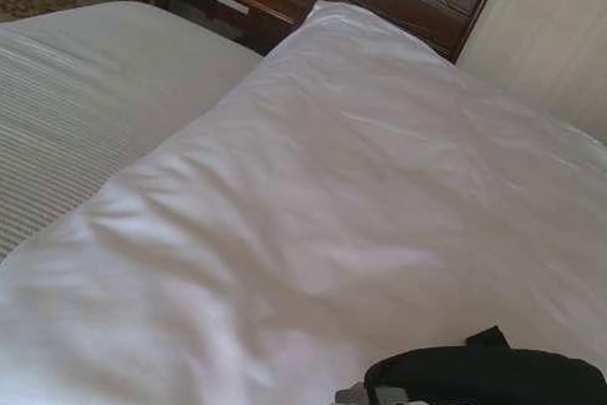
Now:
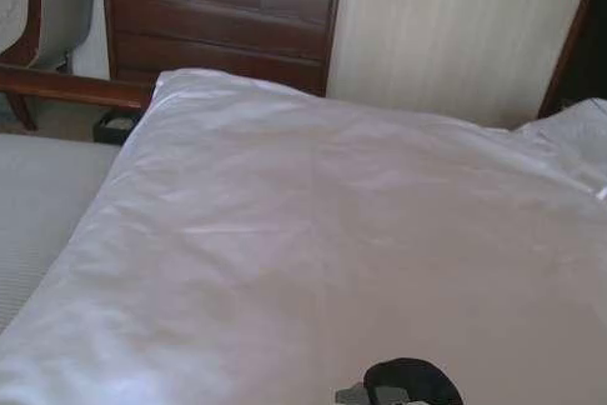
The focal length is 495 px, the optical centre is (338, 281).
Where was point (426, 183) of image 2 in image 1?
[556, 162]
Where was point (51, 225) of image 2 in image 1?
[194, 93]
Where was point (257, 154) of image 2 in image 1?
[405, 84]
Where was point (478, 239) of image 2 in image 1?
[600, 221]
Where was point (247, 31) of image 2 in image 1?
[392, 0]
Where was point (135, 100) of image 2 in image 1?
[290, 16]
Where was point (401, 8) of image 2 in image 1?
[545, 23]
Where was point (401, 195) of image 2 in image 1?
[532, 162]
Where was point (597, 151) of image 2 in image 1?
out of view
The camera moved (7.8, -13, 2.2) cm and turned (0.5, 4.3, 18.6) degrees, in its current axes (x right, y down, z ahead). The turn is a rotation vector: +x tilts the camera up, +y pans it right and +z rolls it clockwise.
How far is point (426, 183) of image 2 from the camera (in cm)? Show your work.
Same point in image 1: (556, 162)
Lens distortion: small
With the camera's turn undone = (556, 162) rotated by (-0.5, -4.3, -18.6) degrees = (467, 114)
Disparity in y = 114 - 183 = -69 px
Pixels from centre = 114 - 281 = -167 px
Depth = (focal length * move down - pixels from centre * move ahead) / disparity = (495 * (-13) - (-167) * 2.2) / (-69) = (-6435 - (-367.4)) / (-69) = -6067.6 / (-69) = 87.9 cm
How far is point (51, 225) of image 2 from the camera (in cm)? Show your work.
Same point in image 1: (194, 93)
Lens distortion: small
With the camera's turn undone = (194, 93) rotated by (-0.5, -4.3, -18.6) degrees = (100, 156)
Disparity in y = 156 - 225 = -69 px
Pixels from centre = 156 - 281 = -125 px
Depth = (focal length * move down - pixels from centre * move ahead) / disparity = (495 * (-13) - (-125) * 2.2) / (-69) = (-6435 - (-275)) / (-69) = -6160 / (-69) = 89.3 cm
